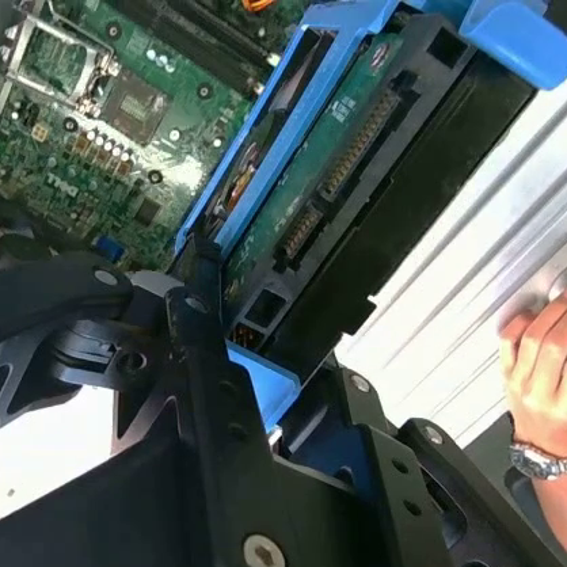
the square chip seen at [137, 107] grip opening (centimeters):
4.2
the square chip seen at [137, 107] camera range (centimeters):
39.9
